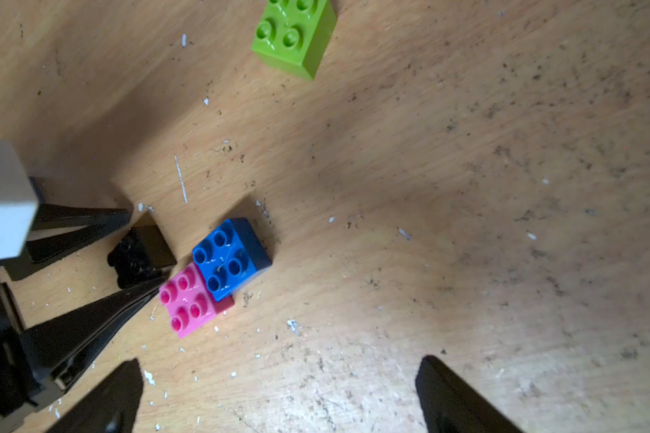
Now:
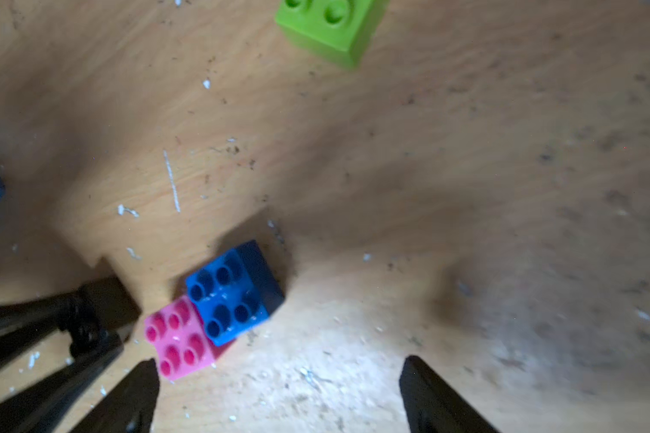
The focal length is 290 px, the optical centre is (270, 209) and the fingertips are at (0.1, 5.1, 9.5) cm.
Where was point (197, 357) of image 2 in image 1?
[202, 312]
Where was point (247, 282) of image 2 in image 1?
[238, 244]
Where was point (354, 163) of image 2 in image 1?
[317, 148]
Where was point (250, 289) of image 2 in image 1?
[241, 249]
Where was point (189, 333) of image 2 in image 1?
[195, 294]
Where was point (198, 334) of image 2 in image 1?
[202, 293]
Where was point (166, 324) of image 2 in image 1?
[177, 288]
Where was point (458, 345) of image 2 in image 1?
[407, 282]
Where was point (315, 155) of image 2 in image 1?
[288, 145]
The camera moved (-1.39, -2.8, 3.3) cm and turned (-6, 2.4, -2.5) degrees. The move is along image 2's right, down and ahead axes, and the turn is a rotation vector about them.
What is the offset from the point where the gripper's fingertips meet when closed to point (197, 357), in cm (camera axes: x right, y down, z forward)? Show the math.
Same point in image 1: (202, 312)
Lens distortion: small
With the camera's turn undone = (202, 312) rotated by (6, -2.4, 2.5) degrees = (188, 277)
Shift in y = 277 - 357 = -80 px
Pixels from centre = 277 - 209 = 68 px
Depth = (focal length · move down - pixels from centre · move ahead) / shift = (290 · (-2.8) - 68 · 3.3) / (-80) = (-812 - 224.4) / (-80) = -1036.4 / (-80) = 13.0 cm
Right of the camera ≈ -3.3 cm
Down from the camera ≈ 6.2 cm
Offset = (right, down, depth) - fingertips = (-3.3, 6.2, 13.0) - (0.1, 5.1, 9.5) = (-3.4, 1.1, 3.5) cm
Between the fingers? no
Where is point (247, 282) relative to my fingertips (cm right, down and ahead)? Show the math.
Same point in image 1: (238, 244)
Lens distortion: small
With the camera's turn undone = (238, 244) rotated by (6, -2.4, 2.5) degrees = (225, 212)
Shift in y = 212 - 282 = -70 px
Pixels from centre = 212 - 209 = 3 px
Depth = (focal length · move down - pixels from centre · move ahead) / shift = (290 · (-2.8) - 3 · 3.3) / (-70) = (-812 - 9.9) / (-70) = -821.9 / (-70) = 11.7 cm
Right of the camera ≈ -0.9 cm
Down from the camera ≈ 2.7 cm
Offset = (right, down, depth) - fingertips = (-0.9, 2.7, 11.7) - (0.1, 5.1, 9.5) = (-1.0, -2.4, 2.2) cm
Between the fingers? no
